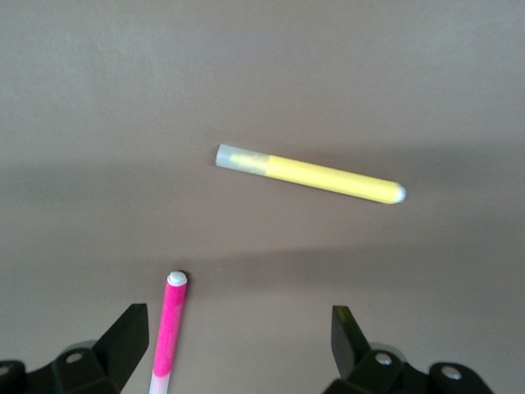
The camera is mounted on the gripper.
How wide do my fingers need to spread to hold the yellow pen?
1.5 cm.
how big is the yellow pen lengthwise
13.3 cm.
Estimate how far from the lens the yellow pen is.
21.9 cm.
